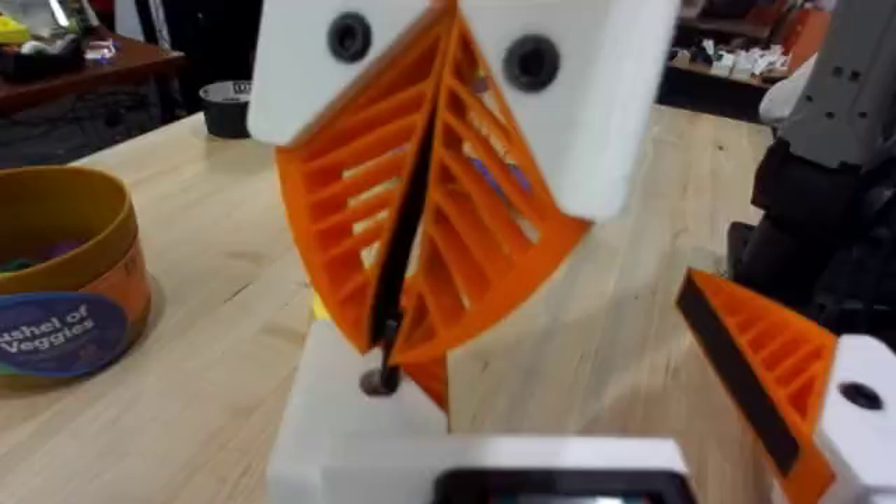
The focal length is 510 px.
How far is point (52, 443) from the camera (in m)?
0.305
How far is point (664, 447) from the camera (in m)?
0.088
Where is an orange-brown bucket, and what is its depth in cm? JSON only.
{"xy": [73, 270], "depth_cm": 29.8}
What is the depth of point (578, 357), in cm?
39.1
